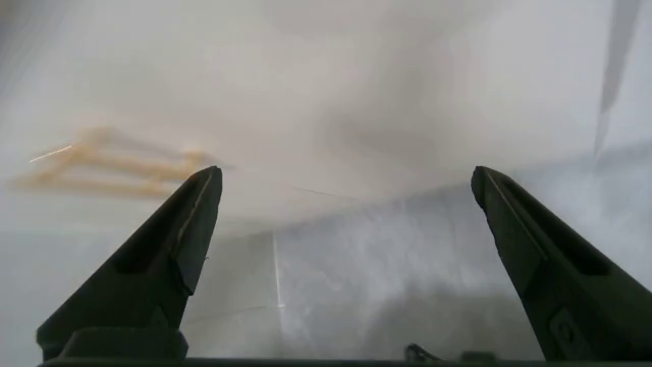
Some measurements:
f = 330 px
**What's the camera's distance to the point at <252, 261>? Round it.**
94 centimetres

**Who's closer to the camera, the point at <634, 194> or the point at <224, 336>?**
the point at <634, 194>

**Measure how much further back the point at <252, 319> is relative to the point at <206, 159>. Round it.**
59 centimetres

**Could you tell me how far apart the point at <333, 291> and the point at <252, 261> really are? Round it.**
24 centimetres

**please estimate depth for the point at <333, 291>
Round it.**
93 centimetres

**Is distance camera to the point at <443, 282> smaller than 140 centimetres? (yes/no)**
yes

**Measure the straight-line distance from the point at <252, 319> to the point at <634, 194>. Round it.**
88 centimetres

